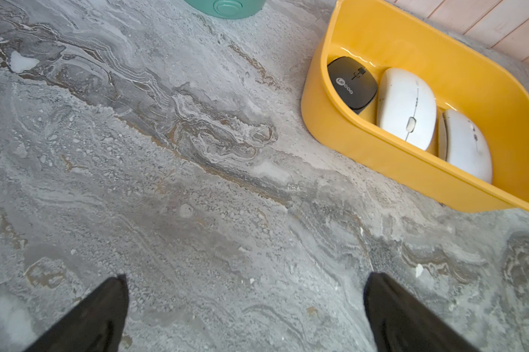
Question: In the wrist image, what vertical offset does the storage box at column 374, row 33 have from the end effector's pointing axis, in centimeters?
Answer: Up by 6.1 centimetres.

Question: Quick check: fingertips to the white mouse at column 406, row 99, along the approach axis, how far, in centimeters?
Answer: 18.7 centimetres.

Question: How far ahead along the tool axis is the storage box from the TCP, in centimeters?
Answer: 24.4 centimetres.

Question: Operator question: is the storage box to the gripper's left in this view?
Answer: No.

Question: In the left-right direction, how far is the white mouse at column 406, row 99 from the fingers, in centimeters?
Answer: Right by 16.5 centimetres.

